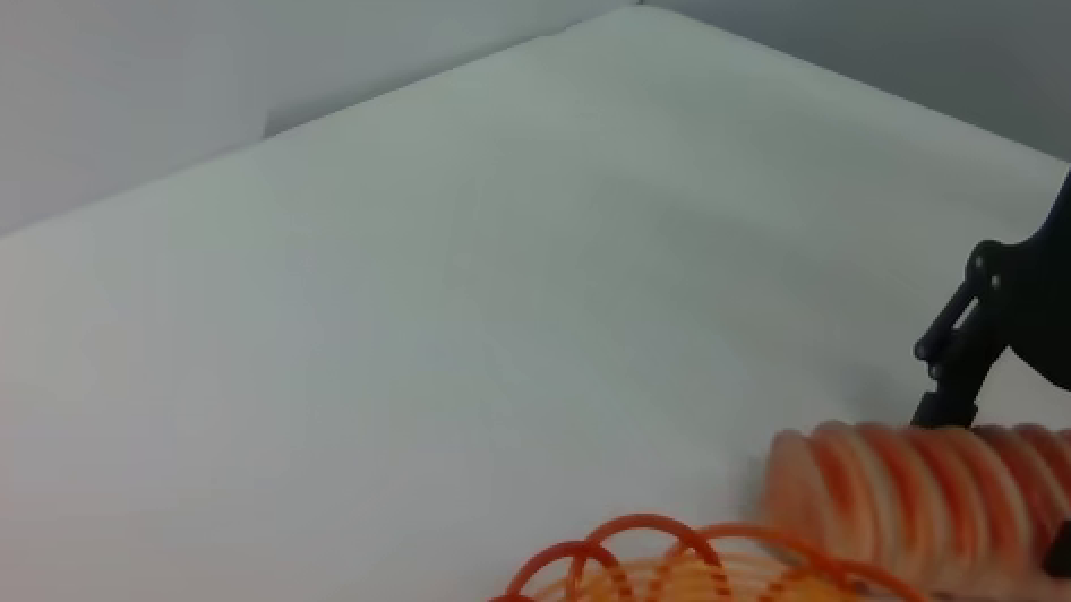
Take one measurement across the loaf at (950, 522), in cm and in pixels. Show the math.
Actual size ≈ 5.1 cm
Opposite edges: (949, 599), (953, 429)
Size in pixels = √((953 − 949)² + (599 − 429)²) = 170 px
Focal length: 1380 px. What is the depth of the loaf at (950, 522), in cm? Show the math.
Distance from the camera = focal length × actual size ÷ size in pixels = 1380 × 5.1 ÷ 170 = 41.4 cm
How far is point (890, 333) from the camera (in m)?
0.57
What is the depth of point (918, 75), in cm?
86.4
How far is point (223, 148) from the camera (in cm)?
60.0
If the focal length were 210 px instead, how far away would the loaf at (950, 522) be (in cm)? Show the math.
Distance from the camera = focal length × actual size ÷ size in pixels = 210 × 5.1 ÷ 170 = 6.3 cm
